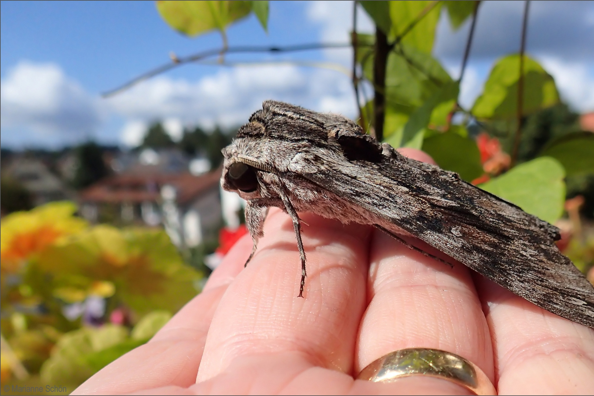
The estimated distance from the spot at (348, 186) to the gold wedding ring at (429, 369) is four centimetres.
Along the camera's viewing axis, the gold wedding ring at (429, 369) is seven centimetres out.
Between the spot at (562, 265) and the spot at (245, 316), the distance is six centimetres.
